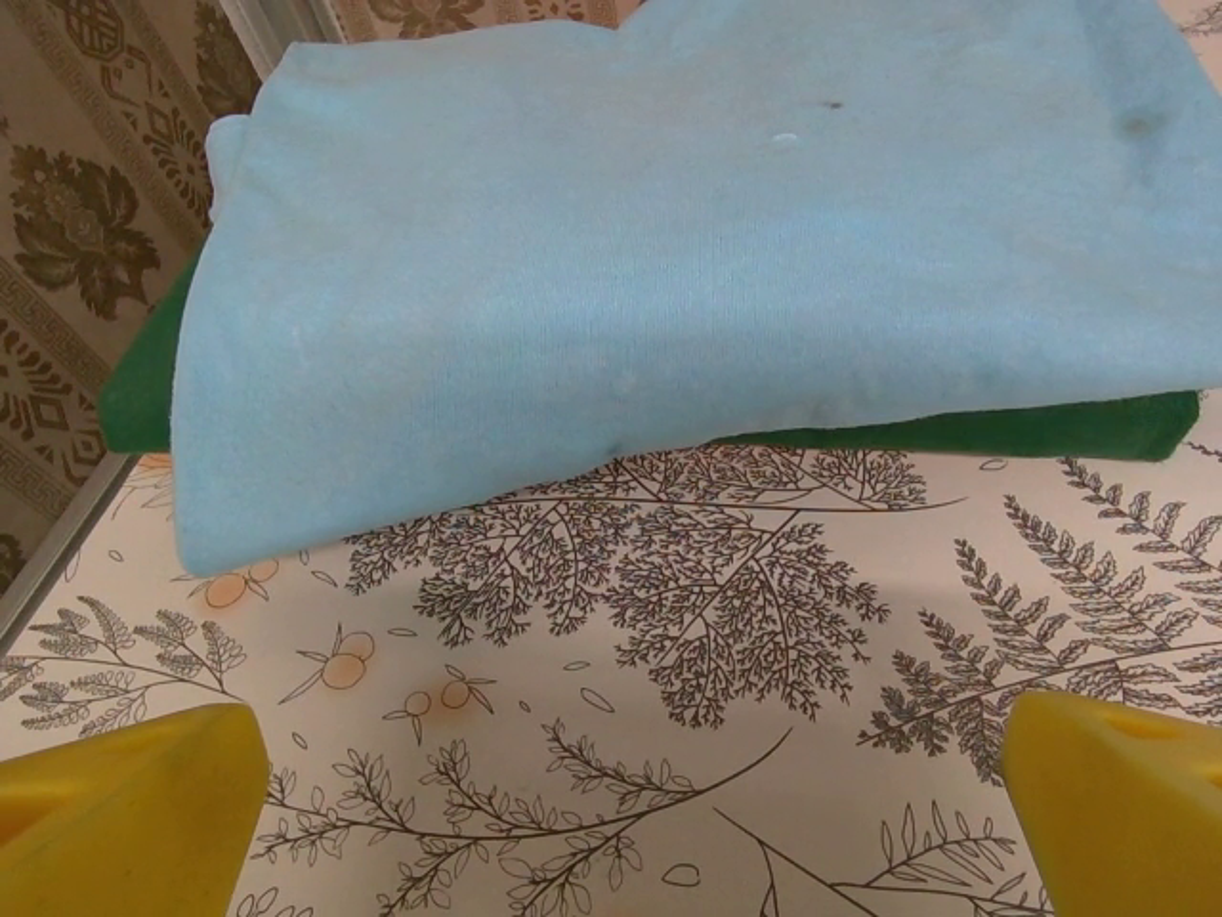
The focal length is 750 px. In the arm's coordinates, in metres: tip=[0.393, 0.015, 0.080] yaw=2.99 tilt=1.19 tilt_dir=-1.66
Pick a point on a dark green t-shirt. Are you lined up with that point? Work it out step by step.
Dark green t-shirt: at (993, 426)
Where the gripper would land, going straight down: (683, 862)
Gap right in the image ≈ 0.078 m
Gap up in the image ≈ 0.083 m
Image right, in the arm's axes = (cos(yaw), sin(yaw)) = (cos(2.99), sin(2.99)) = (-0.989, 0.151)
Image up, in the arm's axes = (-sin(yaw), cos(yaw)) = (-0.151, -0.989)
Move = gap right · image right + gap up · image up = 0.078 · (-0.989, 0.151) + 0.083 · (-0.151, -0.989) = (-0.090, -0.070) m
Target = tip + move = (0.393, 0.015) + (-0.090, -0.070) = (0.303, -0.055) m
Length of the move = √((-0.090)² + (-0.070)²) = 0.114 m
Lined up (within 0.02 m)? 0.114 ≥ 0.02, so no
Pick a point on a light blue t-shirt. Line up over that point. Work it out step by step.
Light blue t-shirt: at (669, 251)
Where the gripper would land, going straight down: (683, 862)
Gap right in the image ≈ 0.009 m
Gap up in the image ≈ 0.100 m
Image right, in the arm's axes = (cos(yaw), sin(yaw)) = (cos(2.99), sin(2.99)) = (-0.989, 0.151)
Image up, in the arm's axes = (-sin(yaw), cos(yaw)) = (-0.151, -0.989)
Move = gap right · image right + gap up · image up = 0.009 · (-0.989, 0.151) + 0.100 · (-0.151, -0.989) = (-0.024, -0.098) m
Target = tip + move = (0.393, 0.015) + (-0.024, -0.098) = (0.369, -0.083) m
Length of the move = √((-0.024)² + (-0.098)²) = 0.101 m
Lined up already (within 0.02 m)? 0.101 ≥ 0.02, so no
